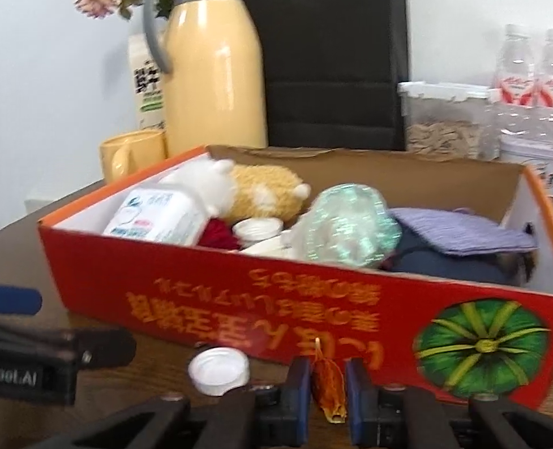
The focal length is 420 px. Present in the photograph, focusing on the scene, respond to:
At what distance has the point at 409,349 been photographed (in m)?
0.174

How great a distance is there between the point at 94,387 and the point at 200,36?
0.421 m

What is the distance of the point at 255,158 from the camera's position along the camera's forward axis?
430mm

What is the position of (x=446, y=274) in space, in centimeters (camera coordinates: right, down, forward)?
(8.9, 2.6, 20.9)

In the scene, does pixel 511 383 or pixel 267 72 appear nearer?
pixel 511 383

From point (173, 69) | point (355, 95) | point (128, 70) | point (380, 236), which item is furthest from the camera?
point (128, 70)

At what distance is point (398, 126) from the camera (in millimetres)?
548

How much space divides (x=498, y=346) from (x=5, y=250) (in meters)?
0.504

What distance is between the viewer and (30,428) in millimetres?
182

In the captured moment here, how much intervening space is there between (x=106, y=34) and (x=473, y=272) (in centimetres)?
95.9

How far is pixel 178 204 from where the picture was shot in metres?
0.277

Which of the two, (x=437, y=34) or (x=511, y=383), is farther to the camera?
(x=437, y=34)

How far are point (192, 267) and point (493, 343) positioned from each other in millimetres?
145

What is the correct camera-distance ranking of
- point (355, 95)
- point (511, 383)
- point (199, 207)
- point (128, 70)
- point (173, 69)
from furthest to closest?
point (128, 70) > point (355, 95) > point (173, 69) > point (199, 207) > point (511, 383)

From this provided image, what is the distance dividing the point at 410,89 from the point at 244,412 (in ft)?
1.623

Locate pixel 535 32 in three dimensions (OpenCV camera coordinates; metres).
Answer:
(0.367, -0.298, 0.490)

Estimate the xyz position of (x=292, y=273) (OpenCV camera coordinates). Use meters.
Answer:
(0.007, 0.021, 0.182)

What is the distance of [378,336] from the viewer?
0.178m

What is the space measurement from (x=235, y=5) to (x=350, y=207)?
38.1cm

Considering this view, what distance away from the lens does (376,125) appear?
55.2cm

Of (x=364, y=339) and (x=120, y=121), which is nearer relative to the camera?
(x=364, y=339)

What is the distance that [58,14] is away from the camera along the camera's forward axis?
922 mm

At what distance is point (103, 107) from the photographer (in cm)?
94.3
